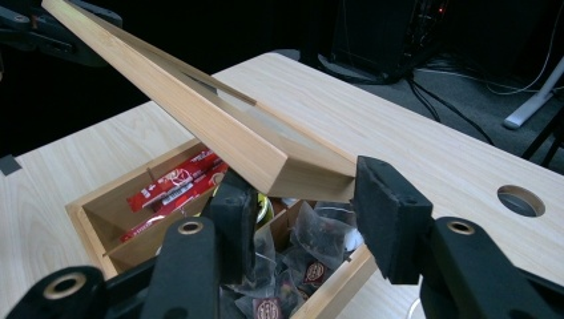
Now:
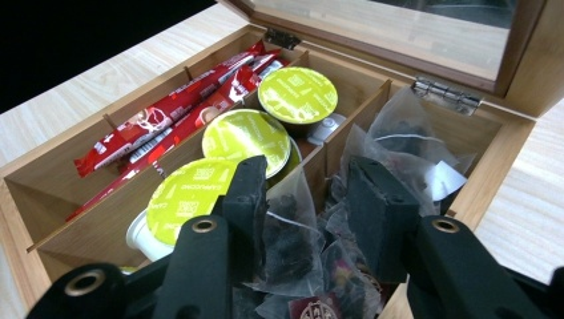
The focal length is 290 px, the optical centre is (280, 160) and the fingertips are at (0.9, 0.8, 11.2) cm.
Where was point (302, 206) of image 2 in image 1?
[268, 246]
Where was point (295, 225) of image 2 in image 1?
[263, 257]
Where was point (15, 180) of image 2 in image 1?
[87, 207]
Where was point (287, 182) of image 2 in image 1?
[262, 230]
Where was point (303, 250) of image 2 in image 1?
[266, 272]
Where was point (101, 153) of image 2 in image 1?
[147, 197]
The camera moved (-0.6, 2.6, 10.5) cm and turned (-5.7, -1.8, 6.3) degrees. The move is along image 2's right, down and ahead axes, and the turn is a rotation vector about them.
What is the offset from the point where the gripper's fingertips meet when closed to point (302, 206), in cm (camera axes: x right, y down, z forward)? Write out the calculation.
Match in image 1: (268, 246)
Lens distortion: small
Without the rotation = (268, 246) rotated by (5.7, 1.8, -6.3) degrees = (285, 216)
Disparity in x = 285 − 302 = -17 px
Pixels from centre = 285 − 280 = 5 px
Depth = (focal length × move right − pixels from centre × move ahead) ÷ disparity = (290 × (-0.6) − 5 × 10.5) ÷ (-17) = (-174 − 52.5) ÷ (-17) = -226.5 ÷ (-17) = 13.3 cm
Right of the camera = (x − centre x) × depth ÷ focal length = (302 − 280) × 13.3 ÷ 290 = 1.0 cm
Down from the camera = (y − centre y) × depth ÷ focal length = (206 − 160) × 13.3 ÷ 290 = 2.1 cm
Offset = (right, down, depth) − fingertips = (1.0, 2.1, 13.3) − (0.9, 0.8, 11.2) = (0.1, 1.3, 2.1) cm
Between the fingers? no
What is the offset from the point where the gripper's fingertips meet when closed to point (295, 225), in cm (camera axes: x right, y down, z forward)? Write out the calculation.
Match in image 1: (263, 257)
Lens distortion: small
Without the rotation = (263, 257) rotated by (5.7, 1.8, -6.3) degrees = (281, 227)
Disparity in x = 281 − 295 = -14 px
Pixels from centre = 281 − 280 = 1 px
Depth = (focal length × move right − pixels from centre × move ahead) ÷ disparity = (290 × (-0.6) − 1 × 10.5) ÷ (-14) = (-174 − 10.5) ÷ (-14) = -184.5 ÷ (-14) = 13.2 cm
Right of the camera = (x − centre x) × depth ÷ focal length = (295 − 280) × 13.2 ÷ 290 = 0.7 cm
Down from the camera = (y − centre y) × depth ÷ focal length = (225 − 160) × 13.2 ÷ 290 = 3.0 cm
Offset = (right, down, depth) − fingertips = (0.7, 3.0, 13.2) − (0.9, 0.8, 11.2) = (-0.2, 2.2, 2.0) cm
Between the fingers? no
